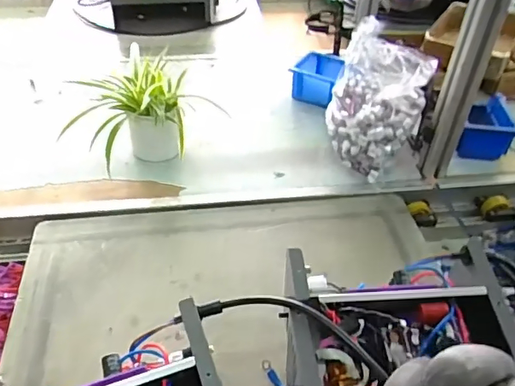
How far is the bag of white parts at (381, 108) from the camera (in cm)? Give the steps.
Opposite edges: (398, 43), (353, 170)
Real size ≈ 23.3 cm
Size in pixels = sqrt((398 - 353)^2 + (170 - 43)^2) = 135 px
Focal length ≈ 480 px
Depth = focal length * real size / size in pixels = 480 * 23.3 / 135 = 82.8 cm
